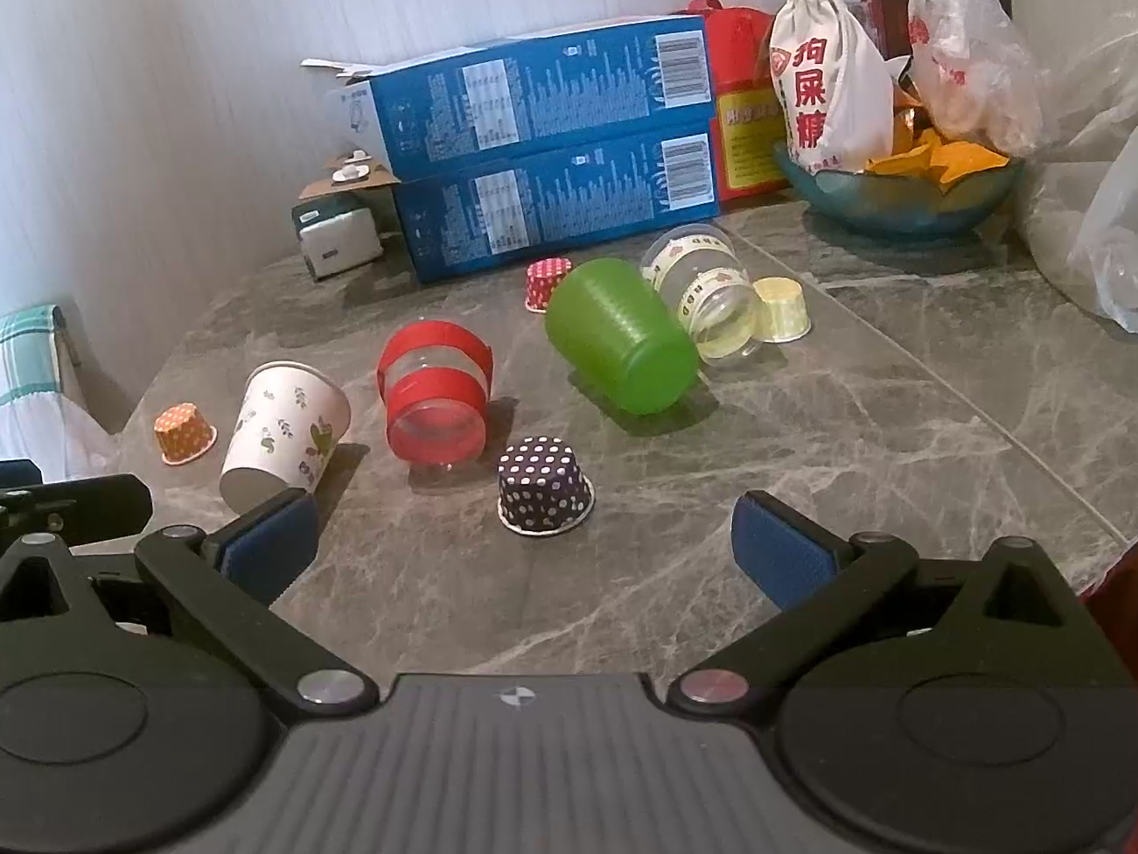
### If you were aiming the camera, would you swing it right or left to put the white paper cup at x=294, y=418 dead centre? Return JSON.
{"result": "left"}

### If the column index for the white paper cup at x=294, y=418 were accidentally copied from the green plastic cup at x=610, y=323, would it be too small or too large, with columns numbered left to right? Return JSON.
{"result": "too large"}

